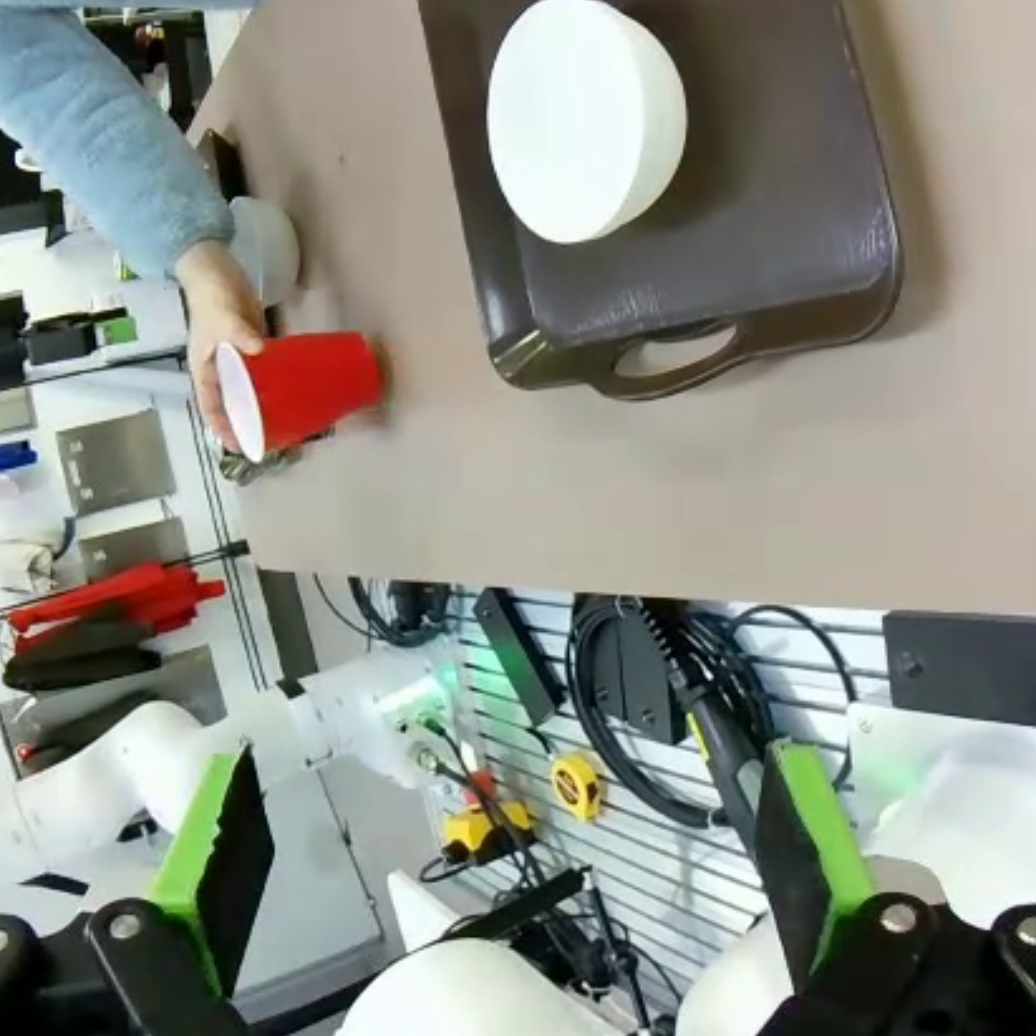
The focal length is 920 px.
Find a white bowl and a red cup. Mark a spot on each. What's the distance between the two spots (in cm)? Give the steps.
White bowl: at (591, 102), depth ≈ 35.7 cm
Red cup: at (288, 391), depth ≈ 65.6 cm
Gap in the image plane ≈ 21.0 cm
Depth gap = 65.6 - 35.7 = 29.9 cm
Distance = √(gap in the image plane² + depth gap²) = √(21.0² + 29.9²) = 36.5 cm
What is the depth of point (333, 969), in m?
4.466
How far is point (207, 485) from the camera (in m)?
4.518
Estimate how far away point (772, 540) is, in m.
0.416
